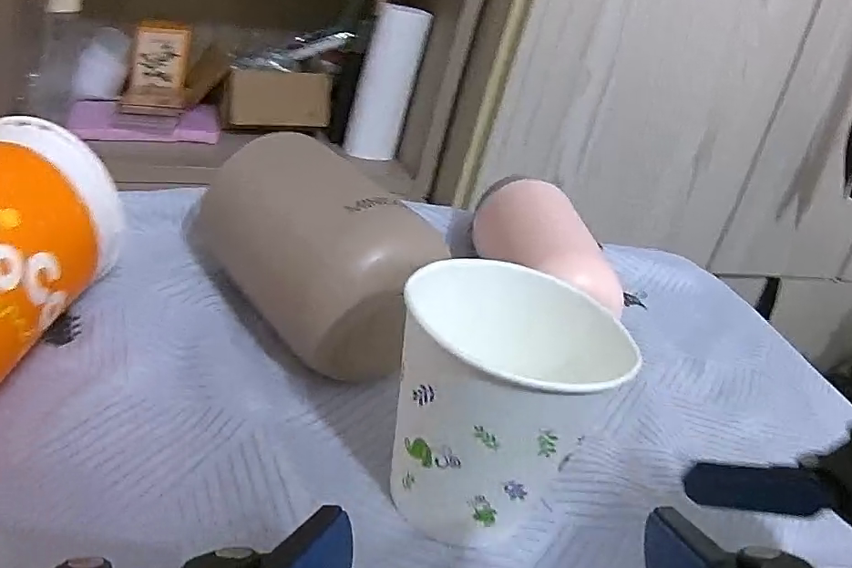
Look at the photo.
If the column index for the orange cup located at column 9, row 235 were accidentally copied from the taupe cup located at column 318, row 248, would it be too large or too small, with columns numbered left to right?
Too large
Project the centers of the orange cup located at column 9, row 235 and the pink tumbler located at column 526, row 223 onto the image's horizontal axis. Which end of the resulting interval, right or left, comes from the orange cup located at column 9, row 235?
Left
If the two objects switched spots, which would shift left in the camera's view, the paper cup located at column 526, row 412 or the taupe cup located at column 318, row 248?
The paper cup
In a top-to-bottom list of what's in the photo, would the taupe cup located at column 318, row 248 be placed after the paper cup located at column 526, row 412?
No
